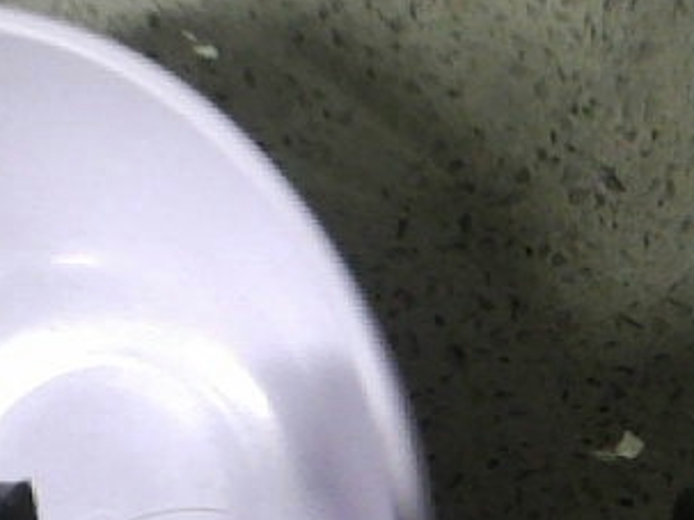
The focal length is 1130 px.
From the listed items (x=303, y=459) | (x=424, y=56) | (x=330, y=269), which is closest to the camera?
(x=330, y=269)

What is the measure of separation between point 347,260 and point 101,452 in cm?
4.5

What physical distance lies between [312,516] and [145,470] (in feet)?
0.095

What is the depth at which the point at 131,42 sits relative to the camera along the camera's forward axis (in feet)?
0.601

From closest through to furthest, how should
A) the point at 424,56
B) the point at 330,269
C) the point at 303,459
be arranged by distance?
1. the point at 330,269
2. the point at 303,459
3. the point at 424,56

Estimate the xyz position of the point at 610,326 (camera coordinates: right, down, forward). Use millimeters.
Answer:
(35, 9, 152)

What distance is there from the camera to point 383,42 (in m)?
0.169

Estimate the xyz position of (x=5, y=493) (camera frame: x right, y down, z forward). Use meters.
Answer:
(-0.033, 0.023, 0.111)

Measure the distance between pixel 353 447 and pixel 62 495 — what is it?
0.210 ft

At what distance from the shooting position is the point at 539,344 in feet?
0.507

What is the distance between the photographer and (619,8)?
0.517 ft

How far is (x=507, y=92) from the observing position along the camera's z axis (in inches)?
6.35

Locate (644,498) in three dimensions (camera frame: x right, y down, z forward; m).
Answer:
(0.039, 0.031, 0.148)

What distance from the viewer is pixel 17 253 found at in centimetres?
15.9

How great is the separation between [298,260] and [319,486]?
44mm

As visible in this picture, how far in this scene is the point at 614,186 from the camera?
0.506 feet

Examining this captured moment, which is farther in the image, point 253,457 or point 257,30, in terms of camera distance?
point 257,30

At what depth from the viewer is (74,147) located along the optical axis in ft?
0.454

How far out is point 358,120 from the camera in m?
0.168

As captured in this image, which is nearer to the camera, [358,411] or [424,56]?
[358,411]

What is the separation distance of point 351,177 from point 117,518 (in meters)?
0.060

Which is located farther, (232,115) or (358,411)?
(232,115)

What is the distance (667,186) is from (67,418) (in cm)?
9.1
